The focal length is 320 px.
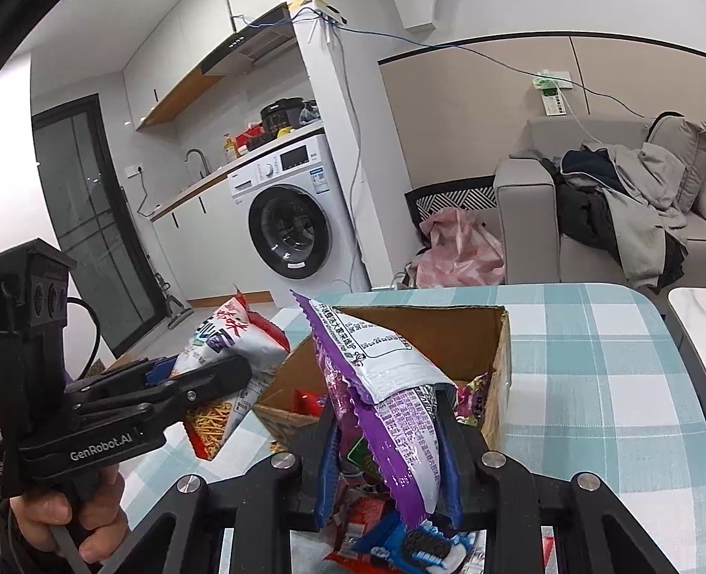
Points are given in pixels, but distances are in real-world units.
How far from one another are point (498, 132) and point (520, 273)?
0.888 metres

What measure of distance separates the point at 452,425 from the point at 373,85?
1676 millimetres

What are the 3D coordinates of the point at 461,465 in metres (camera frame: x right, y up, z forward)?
(0.028, -0.046, 0.070)

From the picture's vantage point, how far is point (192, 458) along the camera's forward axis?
343 millimetres

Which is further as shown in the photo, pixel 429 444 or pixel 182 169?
pixel 182 169

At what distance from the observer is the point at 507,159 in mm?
1289

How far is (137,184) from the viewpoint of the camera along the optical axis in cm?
205.9

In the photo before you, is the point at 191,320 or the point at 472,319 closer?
the point at 472,319

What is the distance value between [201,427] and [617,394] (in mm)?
362

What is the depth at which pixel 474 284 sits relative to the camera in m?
1.253

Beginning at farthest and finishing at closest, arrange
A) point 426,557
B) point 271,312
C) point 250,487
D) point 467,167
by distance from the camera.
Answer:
point 271,312 > point 467,167 > point 426,557 > point 250,487

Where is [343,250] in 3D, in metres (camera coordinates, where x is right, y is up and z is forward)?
(-0.043, 0.166, 1.465)

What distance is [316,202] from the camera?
136.7 cm

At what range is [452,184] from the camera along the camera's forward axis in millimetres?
1615

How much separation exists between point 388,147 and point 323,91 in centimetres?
47.2

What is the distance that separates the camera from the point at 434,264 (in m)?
1.503

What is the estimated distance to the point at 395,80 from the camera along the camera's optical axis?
1.482 metres

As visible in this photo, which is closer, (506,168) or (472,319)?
(472,319)

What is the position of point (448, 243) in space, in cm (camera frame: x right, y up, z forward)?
(47.6, 22.7, 156.3)

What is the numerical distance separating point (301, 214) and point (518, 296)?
49.20 inches

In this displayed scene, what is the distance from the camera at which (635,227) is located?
0.660m

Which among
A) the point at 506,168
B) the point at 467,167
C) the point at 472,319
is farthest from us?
the point at 467,167

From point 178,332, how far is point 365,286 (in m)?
1.591
